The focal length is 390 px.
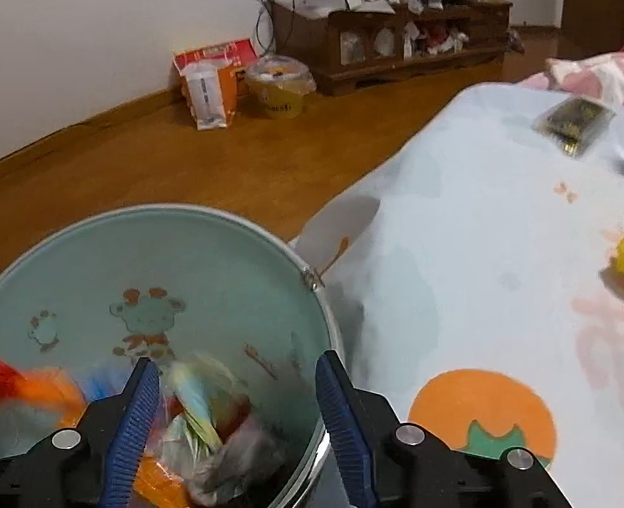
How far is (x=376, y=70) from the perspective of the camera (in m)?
1.66

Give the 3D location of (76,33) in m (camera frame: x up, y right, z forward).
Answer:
(0.980, -0.957, 1.275)

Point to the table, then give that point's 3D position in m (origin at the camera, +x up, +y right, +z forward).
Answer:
(492, 262), at (-0.003, 0.092, 0.183)

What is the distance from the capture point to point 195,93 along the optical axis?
4.597 ft

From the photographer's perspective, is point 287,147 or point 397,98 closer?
point 287,147

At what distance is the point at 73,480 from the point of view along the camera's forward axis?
56mm

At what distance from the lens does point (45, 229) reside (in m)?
1.13

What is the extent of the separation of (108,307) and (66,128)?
170.9 centimetres

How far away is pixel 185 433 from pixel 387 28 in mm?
1823

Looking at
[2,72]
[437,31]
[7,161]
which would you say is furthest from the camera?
[437,31]

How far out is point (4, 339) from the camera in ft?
0.64

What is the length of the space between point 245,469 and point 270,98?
1.44m

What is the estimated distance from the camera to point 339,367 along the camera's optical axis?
0.11m

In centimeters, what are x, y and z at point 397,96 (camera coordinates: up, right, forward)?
(70.9, 41.5, 167.2)

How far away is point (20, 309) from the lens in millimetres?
208

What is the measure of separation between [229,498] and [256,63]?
163.3 centimetres

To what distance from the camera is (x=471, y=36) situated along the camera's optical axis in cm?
191.2

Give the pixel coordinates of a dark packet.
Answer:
(572, 122)
